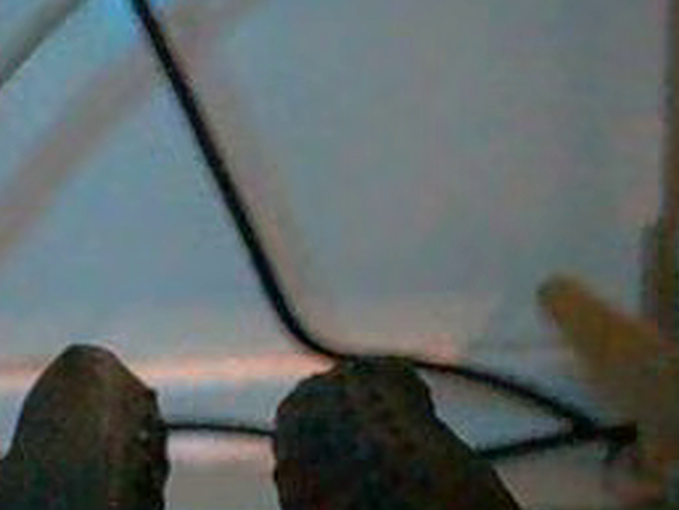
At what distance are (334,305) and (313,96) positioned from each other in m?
0.077

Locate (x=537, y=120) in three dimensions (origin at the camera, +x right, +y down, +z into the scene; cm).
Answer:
(6.7, -4.7, 38.9)

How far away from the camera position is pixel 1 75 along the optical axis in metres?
0.318

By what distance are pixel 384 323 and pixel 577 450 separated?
0.266ft

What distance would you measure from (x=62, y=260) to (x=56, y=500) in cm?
33.4

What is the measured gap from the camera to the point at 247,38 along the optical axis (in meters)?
0.376

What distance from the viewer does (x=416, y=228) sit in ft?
1.298

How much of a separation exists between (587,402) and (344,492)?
324 millimetres

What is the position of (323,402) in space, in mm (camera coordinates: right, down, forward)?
(-2, 14, 98)

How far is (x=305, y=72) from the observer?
1.248 ft

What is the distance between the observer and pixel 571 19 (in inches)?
15.01

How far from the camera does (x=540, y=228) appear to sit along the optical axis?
1.305 feet

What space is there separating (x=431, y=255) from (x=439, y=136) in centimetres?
4.3

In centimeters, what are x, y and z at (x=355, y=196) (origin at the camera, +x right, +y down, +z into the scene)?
(0.5, -2.1, 39.2)

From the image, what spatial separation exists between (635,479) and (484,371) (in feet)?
0.198

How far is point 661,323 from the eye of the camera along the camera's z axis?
1.184 feet

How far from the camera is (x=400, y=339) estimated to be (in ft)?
1.329

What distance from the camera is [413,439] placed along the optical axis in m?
0.087
